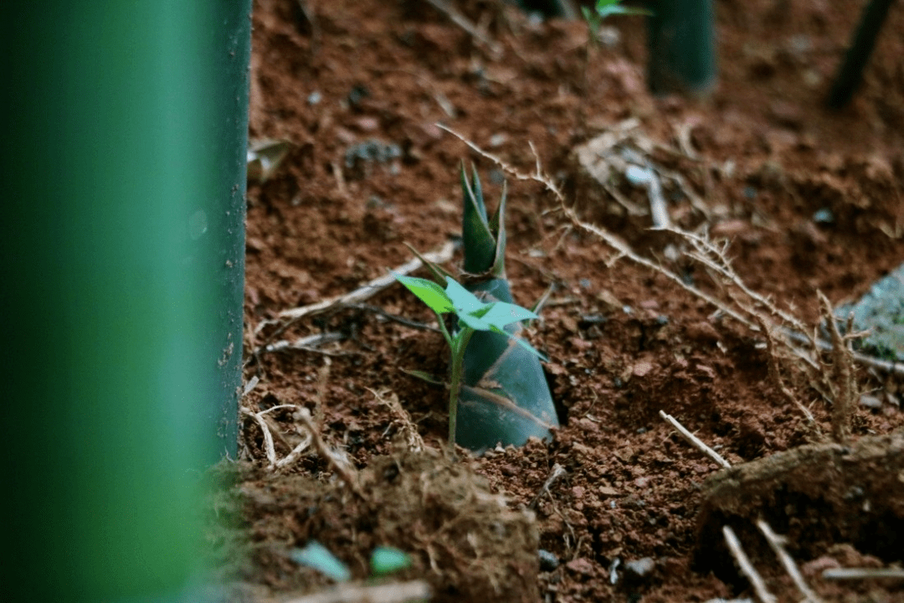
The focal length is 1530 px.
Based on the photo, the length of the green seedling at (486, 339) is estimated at 195 mm.
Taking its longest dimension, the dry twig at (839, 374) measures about 97 mm.
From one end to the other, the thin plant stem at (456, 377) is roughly 76 mm.
